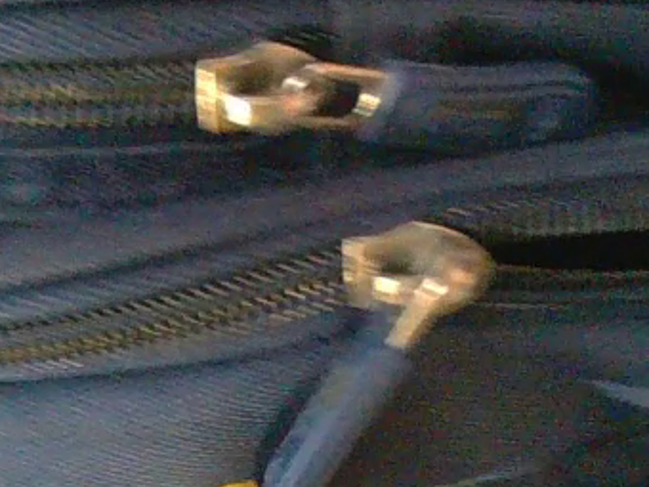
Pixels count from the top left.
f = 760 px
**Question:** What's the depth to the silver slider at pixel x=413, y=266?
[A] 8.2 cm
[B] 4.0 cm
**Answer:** [A] 8.2 cm

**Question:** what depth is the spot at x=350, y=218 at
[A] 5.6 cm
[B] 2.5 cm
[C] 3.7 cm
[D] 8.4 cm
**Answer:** [D] 8.4 cm

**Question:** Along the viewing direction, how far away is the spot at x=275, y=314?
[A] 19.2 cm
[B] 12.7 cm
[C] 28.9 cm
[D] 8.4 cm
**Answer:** [D] 8.4 cm

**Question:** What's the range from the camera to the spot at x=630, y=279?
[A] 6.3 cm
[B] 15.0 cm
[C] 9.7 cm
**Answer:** [C] 9.7 cm

